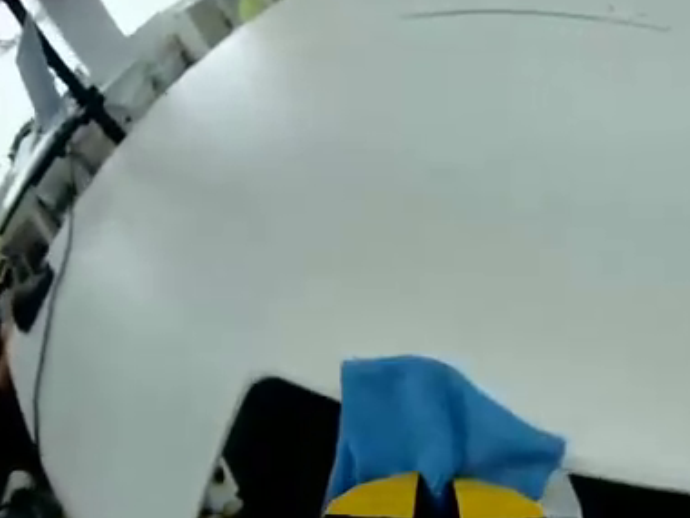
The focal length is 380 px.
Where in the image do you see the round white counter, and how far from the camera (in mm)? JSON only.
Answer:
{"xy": [543, 206], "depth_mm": 166}

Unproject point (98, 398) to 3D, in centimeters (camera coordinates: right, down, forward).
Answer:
(-19.0, 9.4, 23.0)

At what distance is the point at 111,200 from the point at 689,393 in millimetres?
556

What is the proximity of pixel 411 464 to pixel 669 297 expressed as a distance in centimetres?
12.6

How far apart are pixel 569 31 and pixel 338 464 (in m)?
0.369

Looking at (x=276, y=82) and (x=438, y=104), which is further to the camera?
(x=276, y=82)

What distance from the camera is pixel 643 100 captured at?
18.1cm

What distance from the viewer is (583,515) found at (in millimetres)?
86

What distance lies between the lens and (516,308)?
0.474 ft

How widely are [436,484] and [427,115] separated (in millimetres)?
222

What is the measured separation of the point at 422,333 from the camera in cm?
15.6

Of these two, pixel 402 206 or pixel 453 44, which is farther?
pixel 453 44

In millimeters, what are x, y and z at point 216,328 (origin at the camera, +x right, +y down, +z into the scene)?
(-75, 37, 209)

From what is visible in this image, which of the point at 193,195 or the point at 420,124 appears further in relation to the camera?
the point at 193,195

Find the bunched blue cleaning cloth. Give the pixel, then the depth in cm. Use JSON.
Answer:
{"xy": [433, 428], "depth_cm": 10.4}

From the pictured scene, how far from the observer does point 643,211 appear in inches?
5.58

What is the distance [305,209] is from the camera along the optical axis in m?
0.233

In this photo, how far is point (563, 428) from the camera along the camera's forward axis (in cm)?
11.0

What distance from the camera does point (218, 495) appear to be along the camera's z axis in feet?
0.483
